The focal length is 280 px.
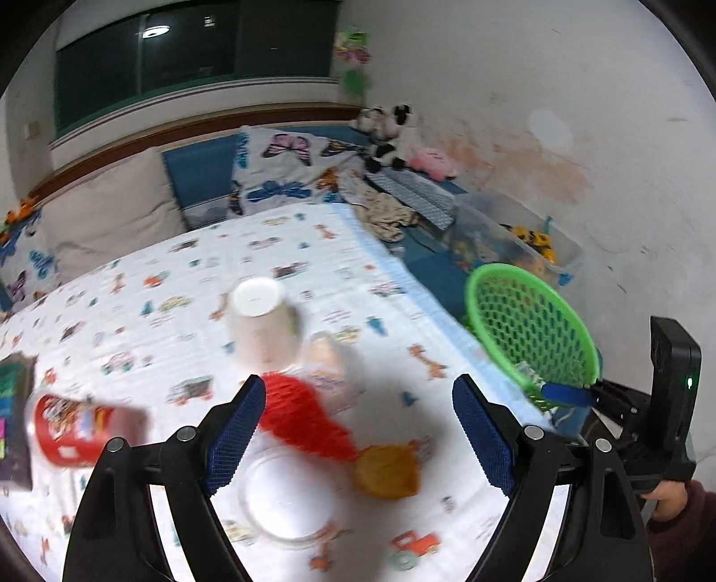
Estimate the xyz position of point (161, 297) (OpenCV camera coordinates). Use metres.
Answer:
(-0.275, -0.010, 0.318)

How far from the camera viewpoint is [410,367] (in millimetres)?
290

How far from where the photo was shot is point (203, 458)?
0.061 meters

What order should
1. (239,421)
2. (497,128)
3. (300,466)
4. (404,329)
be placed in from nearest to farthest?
1. (239,421)
2. (300,466)
3. (404,329)
4. (497,128)

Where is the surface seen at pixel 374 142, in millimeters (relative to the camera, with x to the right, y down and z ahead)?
(87, -826, 1231)

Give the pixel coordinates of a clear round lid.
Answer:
[287, 502]

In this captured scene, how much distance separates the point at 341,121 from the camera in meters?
1.296

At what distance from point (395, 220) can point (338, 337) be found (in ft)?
2.850

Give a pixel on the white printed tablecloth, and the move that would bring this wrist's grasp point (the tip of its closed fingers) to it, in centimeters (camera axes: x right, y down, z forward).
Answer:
[188, 269], offset (-25.9, -8.9, 23.5)

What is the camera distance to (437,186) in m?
1.045

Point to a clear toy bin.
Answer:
(512, 240)

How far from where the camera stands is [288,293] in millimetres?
352

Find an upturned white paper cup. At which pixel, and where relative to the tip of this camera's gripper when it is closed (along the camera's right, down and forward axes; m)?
(262, 323), offset (-0.078, -0.020, 0.087)

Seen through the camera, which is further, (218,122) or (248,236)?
(218,122)

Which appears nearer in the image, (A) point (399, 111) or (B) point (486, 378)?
(B) point (486, 378)

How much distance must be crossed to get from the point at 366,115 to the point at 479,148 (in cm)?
58.7

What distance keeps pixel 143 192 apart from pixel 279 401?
1026 millimetres

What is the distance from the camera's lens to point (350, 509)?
18.1 centimetres

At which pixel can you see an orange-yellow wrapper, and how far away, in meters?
(387, 470), 0.191 meters

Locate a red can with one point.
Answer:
[76,425]

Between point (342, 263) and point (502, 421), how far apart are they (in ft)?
1.152

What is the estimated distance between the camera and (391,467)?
0.633 feet

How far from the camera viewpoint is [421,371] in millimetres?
288
